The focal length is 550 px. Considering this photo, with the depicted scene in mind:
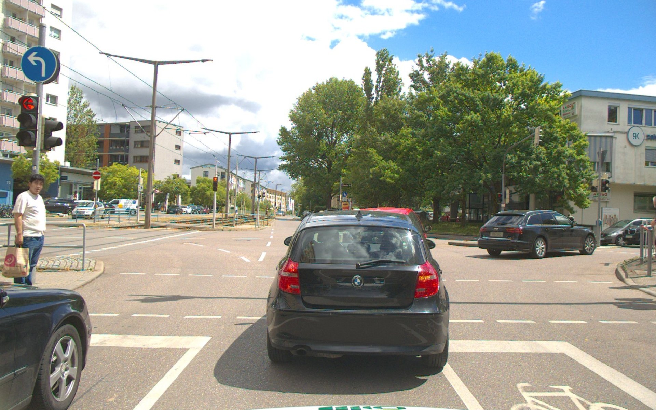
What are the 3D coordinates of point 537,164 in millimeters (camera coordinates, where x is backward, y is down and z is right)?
(-34361, -2194, 12711)

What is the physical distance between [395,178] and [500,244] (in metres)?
26.8

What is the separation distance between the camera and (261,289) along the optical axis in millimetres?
9878

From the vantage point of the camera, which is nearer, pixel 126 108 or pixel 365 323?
pixel 365 323

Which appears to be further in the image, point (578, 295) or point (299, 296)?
point (578, 295)

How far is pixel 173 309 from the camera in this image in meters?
7.77

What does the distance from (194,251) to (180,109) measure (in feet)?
58.7

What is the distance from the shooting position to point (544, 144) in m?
36.2

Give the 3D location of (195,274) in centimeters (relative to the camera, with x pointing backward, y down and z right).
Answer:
(-1148, 145, -288)

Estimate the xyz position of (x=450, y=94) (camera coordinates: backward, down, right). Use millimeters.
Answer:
(-37473, -6958, 7963)

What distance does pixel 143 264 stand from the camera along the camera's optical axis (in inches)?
520

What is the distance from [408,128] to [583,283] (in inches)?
1469

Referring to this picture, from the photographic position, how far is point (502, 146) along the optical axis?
36640 millimetres

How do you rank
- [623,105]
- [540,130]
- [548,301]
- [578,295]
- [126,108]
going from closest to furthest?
[548,301] → [578,295] → [126,108] → [540,130] → [623,105]

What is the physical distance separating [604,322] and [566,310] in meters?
0.84

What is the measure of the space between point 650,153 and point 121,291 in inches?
1766

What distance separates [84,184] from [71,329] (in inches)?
2970

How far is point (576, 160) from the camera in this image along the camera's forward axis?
36.6m

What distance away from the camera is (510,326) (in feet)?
23.1

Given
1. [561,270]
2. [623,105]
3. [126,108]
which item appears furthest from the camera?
[623,105]

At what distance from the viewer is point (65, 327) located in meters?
3.93

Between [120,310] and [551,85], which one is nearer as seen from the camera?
[120,310]

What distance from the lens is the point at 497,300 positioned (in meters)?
8.91
